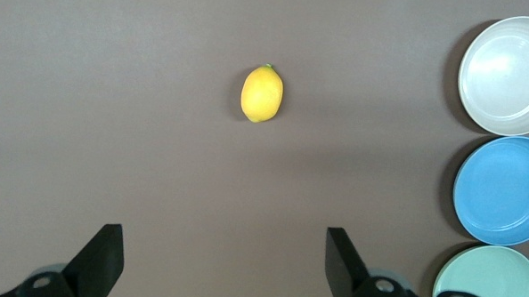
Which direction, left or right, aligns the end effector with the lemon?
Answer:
right
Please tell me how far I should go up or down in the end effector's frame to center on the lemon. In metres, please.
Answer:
up 0.067 m
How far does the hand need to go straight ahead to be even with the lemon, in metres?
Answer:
0.359 m
